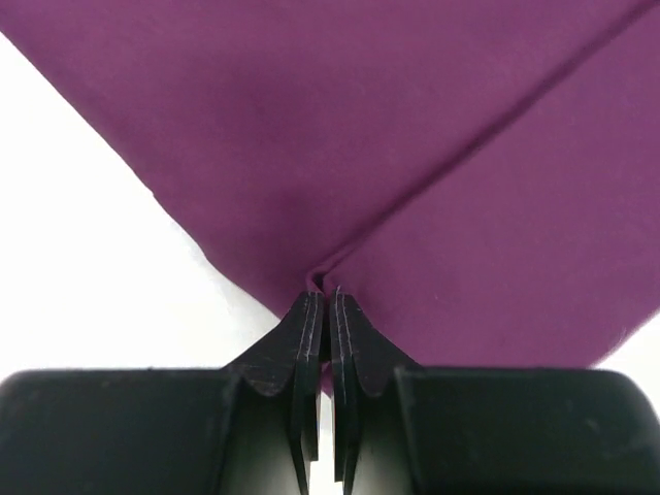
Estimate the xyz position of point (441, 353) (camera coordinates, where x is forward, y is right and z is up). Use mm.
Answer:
(195, 55, -52)

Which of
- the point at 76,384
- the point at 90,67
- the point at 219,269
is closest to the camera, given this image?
the point at 76,384

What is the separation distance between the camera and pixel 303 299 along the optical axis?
5.20 inches

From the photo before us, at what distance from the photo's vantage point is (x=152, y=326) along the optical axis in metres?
0.194

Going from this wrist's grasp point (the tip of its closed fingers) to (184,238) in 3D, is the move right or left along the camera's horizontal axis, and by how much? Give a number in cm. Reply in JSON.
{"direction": "left", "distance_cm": 6.3}

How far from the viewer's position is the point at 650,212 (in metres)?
0.200

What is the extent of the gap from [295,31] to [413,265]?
10.9cm

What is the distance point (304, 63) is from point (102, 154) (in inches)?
3.57

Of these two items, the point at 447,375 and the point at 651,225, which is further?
the point at 651,225

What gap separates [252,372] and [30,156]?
14.5 centimetres

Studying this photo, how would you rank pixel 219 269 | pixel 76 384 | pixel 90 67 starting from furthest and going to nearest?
pixel 219 269 → pixel 90 67 → pixel 76 384

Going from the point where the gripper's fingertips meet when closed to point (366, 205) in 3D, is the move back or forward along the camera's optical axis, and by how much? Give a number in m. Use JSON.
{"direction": "forward", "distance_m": 0.026}

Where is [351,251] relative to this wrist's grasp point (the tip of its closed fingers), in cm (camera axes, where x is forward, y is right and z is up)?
(2.7, 1.3, 1.7)

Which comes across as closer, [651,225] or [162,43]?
[162,43]

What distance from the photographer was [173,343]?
0.655 ft

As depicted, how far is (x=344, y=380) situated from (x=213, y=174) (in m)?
0.117

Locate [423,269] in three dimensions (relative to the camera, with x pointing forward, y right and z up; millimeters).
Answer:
(184, 43, -11)

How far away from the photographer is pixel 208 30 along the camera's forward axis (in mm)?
156

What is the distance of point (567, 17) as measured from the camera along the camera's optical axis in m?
0.167

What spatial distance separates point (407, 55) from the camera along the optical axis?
16.4cm

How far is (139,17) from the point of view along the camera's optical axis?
0.152 meters

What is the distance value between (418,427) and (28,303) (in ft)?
0.654

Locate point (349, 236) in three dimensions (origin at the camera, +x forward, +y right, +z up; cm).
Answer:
(17.7, 0.9, 0.4)

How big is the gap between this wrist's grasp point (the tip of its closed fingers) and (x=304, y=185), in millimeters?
50

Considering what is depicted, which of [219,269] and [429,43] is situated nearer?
[429,43]

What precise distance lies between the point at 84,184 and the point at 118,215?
0.018 m

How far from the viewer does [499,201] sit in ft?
0.606
